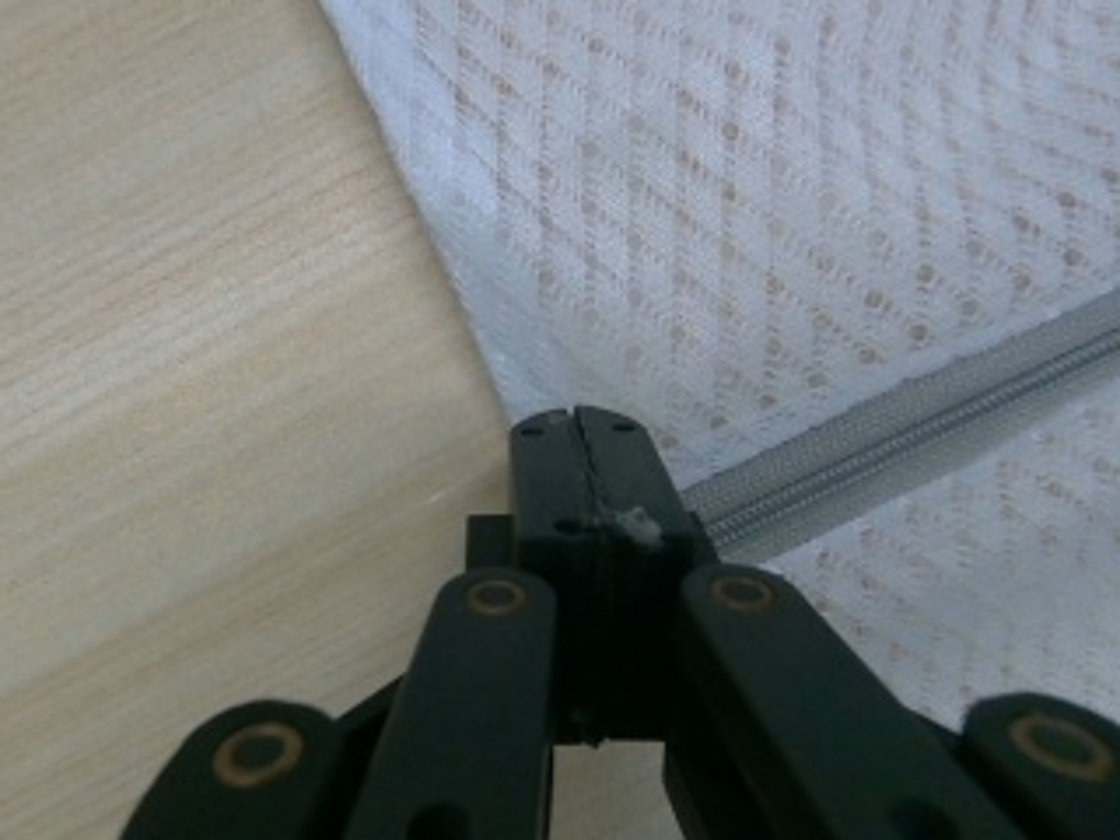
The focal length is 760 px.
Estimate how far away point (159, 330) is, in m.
0.112
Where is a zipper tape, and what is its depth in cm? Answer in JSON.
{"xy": [960, 400], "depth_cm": 12.0}
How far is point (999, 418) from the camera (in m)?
0.120
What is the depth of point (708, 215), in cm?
11.8
